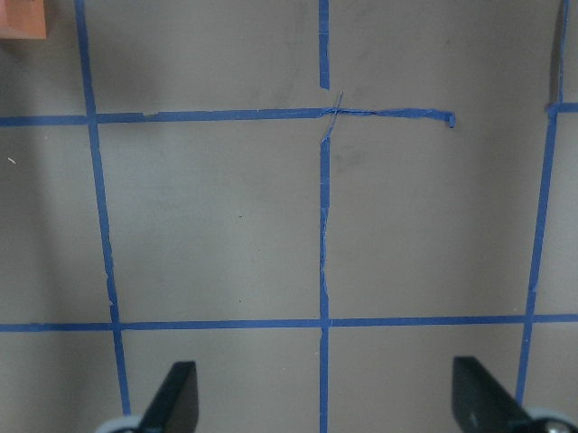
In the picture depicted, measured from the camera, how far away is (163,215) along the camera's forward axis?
0.47 metres

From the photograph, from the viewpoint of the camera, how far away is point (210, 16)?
0.42 meters

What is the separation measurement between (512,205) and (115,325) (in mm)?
477

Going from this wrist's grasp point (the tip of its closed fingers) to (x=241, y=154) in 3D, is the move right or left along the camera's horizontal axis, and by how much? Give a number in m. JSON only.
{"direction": "left", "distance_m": 0.065}

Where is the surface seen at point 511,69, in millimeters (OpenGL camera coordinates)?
(227, 153, -429)

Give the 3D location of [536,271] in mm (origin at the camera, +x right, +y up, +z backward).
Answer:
(283, -61, -480)

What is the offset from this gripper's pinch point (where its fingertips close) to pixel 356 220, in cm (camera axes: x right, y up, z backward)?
(6.1, 5.5, -30.7)

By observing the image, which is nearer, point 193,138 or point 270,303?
point 193,138

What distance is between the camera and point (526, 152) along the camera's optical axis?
17.67 inches

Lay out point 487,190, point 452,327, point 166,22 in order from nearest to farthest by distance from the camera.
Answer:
point 166,22
point 487,190
point 452,327

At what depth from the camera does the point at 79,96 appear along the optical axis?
43.8 cm

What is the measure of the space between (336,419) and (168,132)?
0.40 meters

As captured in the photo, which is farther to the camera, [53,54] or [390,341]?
[390,341]

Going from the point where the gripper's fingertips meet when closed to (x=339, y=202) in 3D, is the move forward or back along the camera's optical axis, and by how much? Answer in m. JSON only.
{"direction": "forward", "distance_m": 0.303}

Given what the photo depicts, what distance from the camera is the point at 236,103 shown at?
439mm

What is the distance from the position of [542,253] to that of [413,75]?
0.819ft

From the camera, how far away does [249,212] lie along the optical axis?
1.530 ft

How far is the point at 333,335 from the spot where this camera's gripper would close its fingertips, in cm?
35.2

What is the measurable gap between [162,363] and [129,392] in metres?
0.06

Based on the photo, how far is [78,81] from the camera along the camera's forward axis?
43.5 cm

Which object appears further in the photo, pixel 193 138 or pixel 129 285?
pixel 129 285

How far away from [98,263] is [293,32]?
13.11 inches

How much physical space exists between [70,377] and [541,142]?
611 mm

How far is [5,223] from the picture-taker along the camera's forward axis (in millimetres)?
471

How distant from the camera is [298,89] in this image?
435 mm

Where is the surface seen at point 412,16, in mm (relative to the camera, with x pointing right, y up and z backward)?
(122, 201, -418)

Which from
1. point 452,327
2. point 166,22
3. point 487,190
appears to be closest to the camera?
point 166,22
